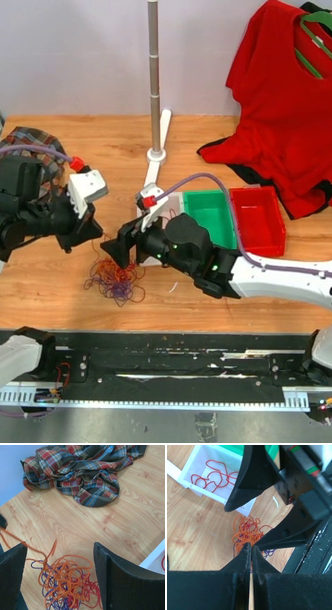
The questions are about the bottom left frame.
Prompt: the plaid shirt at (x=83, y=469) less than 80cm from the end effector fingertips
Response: yes

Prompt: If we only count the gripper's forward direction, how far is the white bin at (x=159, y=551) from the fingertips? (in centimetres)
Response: 4.2cm

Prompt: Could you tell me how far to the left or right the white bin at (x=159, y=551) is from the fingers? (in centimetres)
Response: right by 15.7cm

